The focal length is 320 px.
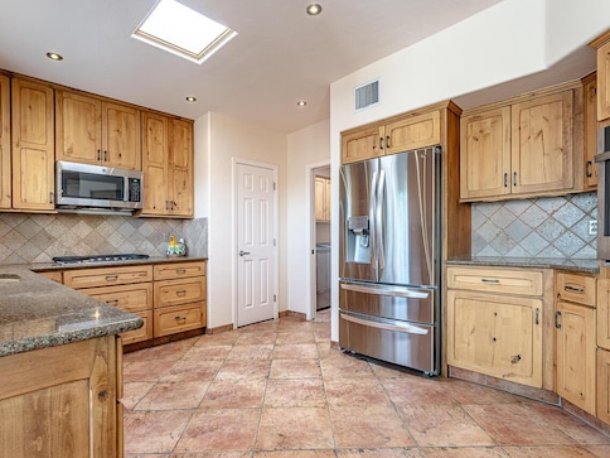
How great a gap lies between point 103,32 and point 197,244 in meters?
2.21

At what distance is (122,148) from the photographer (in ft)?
11.4

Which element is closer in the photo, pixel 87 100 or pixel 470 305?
pixel 470 305

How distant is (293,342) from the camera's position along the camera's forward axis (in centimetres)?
334

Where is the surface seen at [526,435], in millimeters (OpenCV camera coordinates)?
(1207, 1130, 1726)

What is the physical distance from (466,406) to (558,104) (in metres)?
2.16

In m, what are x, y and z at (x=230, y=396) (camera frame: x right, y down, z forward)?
(-0.51, 1.15, 2.18)

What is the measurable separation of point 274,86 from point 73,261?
8.55 feet

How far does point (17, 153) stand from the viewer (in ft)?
9.44

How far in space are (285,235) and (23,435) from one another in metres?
3.86

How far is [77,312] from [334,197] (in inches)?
98.4

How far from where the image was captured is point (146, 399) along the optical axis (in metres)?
2.14

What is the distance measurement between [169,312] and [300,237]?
187 centimetres

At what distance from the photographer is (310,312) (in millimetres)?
4244

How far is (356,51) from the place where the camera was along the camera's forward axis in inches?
106

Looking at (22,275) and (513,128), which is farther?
(513,128)

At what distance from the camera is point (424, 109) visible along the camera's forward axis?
8.64ft

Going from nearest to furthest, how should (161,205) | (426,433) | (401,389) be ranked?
(426,433) → (401,389) → (161,205)

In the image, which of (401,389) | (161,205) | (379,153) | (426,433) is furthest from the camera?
(161,205)

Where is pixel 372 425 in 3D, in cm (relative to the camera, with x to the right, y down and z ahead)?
(39, 114, 184)

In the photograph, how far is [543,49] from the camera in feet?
6.88

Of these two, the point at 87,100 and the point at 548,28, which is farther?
the point at 87,100

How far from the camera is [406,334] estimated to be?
101 inches
